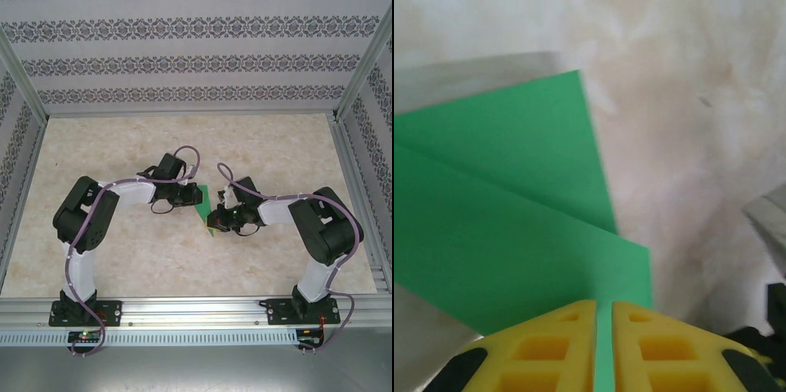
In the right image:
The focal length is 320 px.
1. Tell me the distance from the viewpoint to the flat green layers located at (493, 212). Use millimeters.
88
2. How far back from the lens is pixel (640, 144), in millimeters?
128
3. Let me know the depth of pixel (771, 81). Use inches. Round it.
8
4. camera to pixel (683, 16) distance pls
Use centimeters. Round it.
14
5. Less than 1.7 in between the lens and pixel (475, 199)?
Nope
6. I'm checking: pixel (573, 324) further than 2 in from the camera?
Yep
